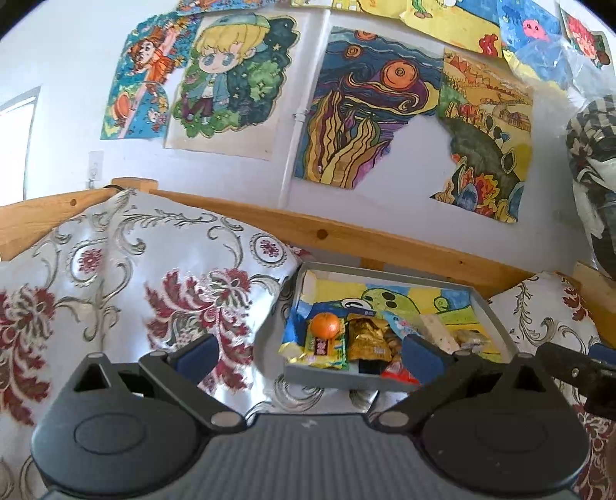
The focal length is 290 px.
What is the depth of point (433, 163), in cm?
53.5
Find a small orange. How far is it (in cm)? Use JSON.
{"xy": [326, 323], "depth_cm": 35.8}
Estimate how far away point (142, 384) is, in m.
0.077
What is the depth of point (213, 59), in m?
0.499
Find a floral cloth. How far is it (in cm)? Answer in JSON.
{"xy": [542, 309], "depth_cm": 37.9}
